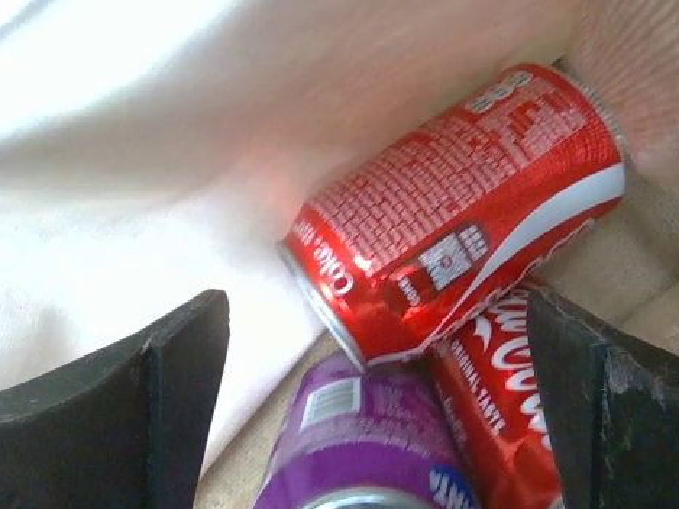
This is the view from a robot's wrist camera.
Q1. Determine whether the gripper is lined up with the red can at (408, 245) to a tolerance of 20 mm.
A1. Yes

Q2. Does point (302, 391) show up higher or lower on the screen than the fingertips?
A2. Lower

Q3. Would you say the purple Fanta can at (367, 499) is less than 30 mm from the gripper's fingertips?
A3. No

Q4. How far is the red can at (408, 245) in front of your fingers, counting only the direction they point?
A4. 2.0 cm

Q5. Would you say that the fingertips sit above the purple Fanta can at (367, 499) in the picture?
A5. Yes

